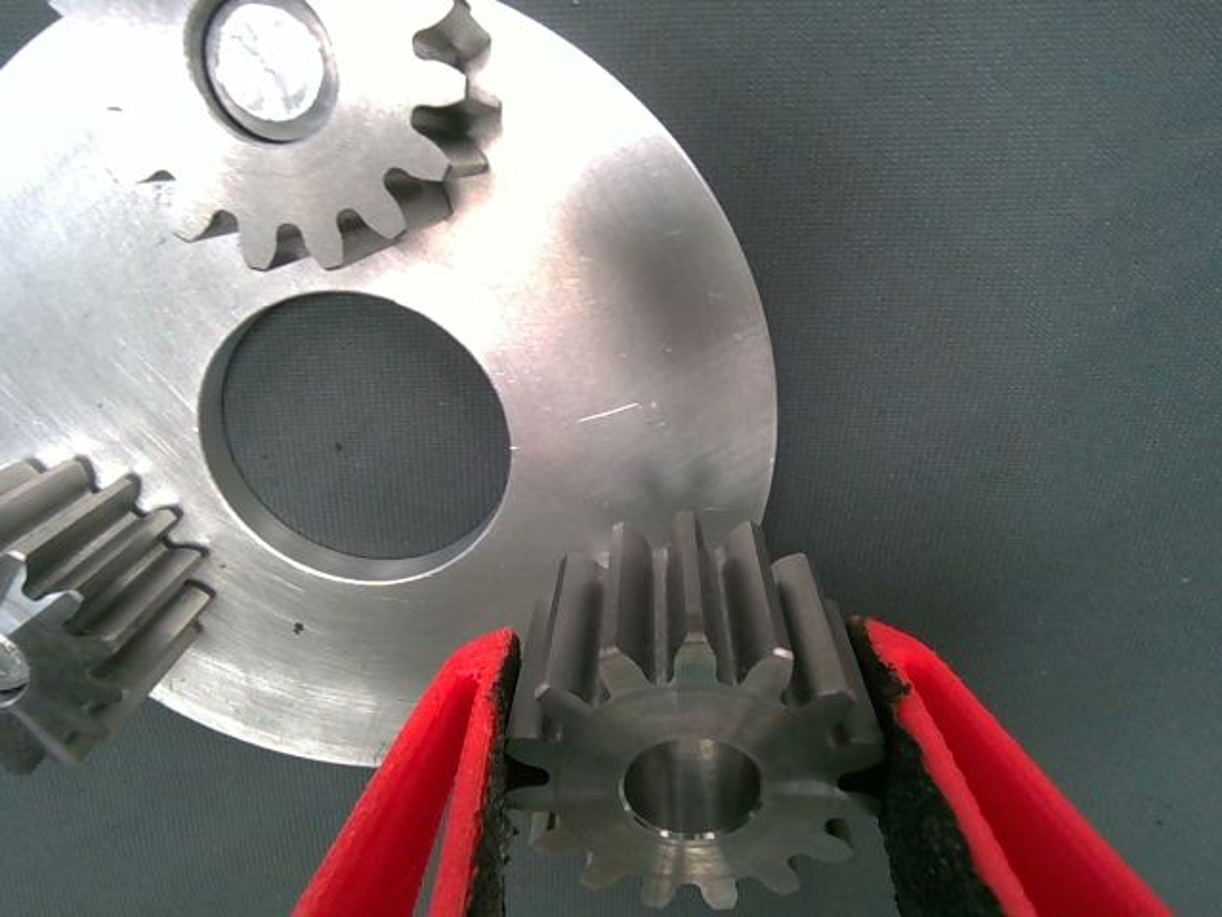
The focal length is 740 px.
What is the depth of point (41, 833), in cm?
16.0
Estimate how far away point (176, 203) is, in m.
0.081
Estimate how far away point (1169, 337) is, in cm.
12.1
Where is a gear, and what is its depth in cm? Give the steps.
Location: (100, 602)
Edge pixels: (105, 490), (105, 738)
Apparent size = 738 - 490 = 248 px
Real size ≈ 3.7 cm
Distance from the camera = focal length * real size / apparent size = 740 * 3.7 / 248 = 11.0 cm
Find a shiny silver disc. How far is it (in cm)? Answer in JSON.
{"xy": [587, 272], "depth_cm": 11.0}
